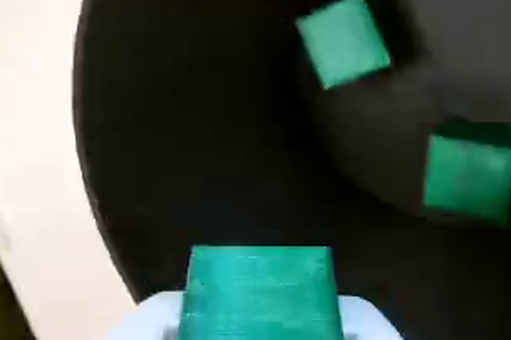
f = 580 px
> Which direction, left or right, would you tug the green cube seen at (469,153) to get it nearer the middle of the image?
left
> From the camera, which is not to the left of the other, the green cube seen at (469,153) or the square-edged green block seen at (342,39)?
the green cube
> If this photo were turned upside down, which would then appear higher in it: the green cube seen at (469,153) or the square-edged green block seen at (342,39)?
the green cube
